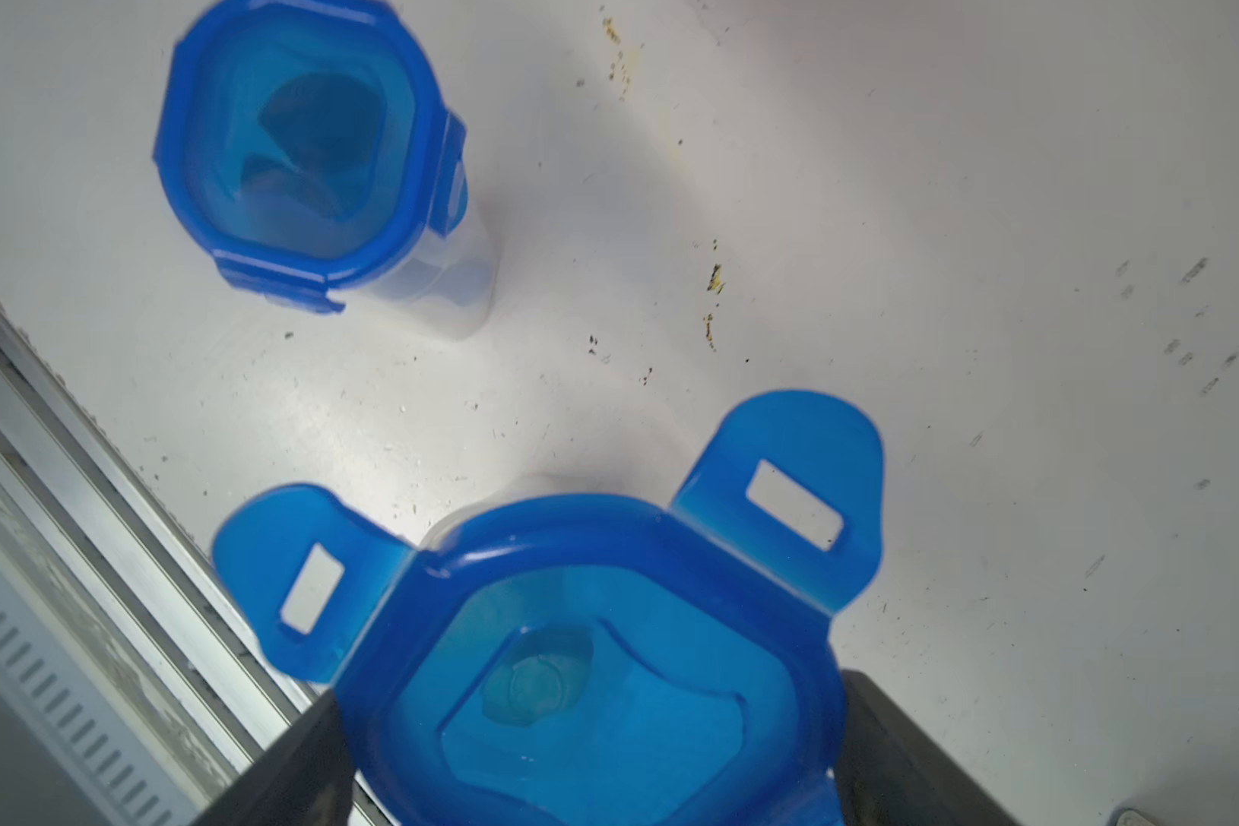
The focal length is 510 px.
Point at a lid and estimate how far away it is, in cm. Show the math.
Position in the image: (308, 146)
Edges: (187, 229), (417, 45)
Span in pixels = √((417 − 187)² + (229 − 45)²) = 295 px
Actual span ≈ 8.3 cm
Depth = focal length × actual span / span in pixels = 510 × 8.3 / 295 = 14.3 cm
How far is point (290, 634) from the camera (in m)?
0.087
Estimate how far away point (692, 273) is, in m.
0.297
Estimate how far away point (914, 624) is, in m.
0.293
